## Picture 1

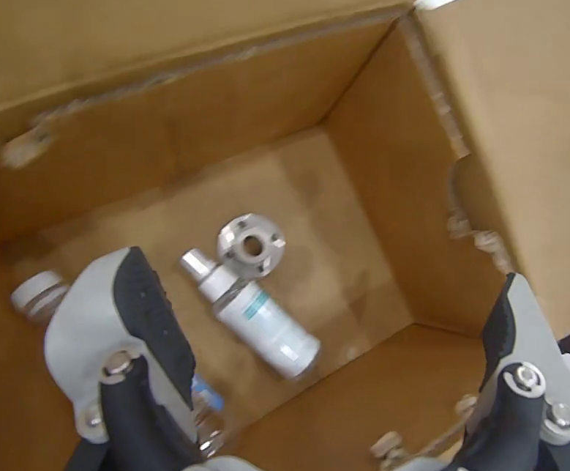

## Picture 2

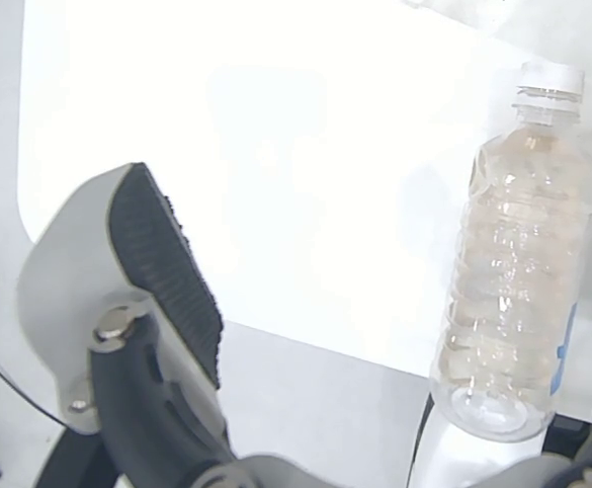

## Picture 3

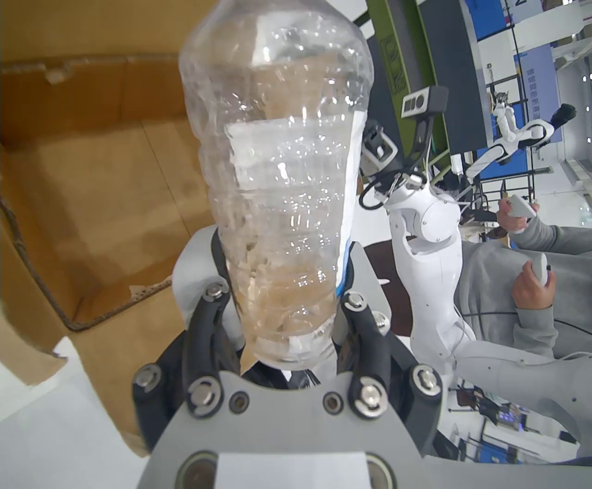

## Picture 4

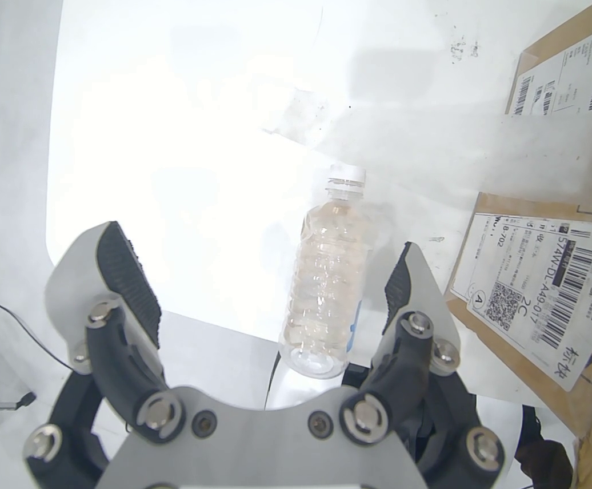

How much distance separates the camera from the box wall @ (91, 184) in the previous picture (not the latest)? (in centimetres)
30.7
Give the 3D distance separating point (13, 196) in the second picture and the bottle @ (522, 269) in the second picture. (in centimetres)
126.4
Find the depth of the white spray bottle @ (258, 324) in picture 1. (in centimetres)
27.0
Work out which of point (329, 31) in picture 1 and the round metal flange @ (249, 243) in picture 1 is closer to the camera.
point (329, 31) in picture 1
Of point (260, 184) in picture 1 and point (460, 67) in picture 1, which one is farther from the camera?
point (260, 184) in picture 1
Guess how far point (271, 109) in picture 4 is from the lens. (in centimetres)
25.1
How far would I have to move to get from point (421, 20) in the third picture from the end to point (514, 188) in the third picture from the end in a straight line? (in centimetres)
11.0
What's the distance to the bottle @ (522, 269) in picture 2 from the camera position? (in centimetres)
20.6
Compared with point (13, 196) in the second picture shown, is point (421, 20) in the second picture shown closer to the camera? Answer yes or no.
Yes.
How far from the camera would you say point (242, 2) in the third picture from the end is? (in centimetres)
27.7
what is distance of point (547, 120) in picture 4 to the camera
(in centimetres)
19.6
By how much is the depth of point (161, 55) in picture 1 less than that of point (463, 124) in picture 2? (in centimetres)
8.5
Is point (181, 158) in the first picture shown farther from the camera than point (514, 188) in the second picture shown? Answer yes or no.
Yes.
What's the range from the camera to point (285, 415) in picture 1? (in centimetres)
28.5
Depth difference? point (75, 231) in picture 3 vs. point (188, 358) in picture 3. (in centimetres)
22.8
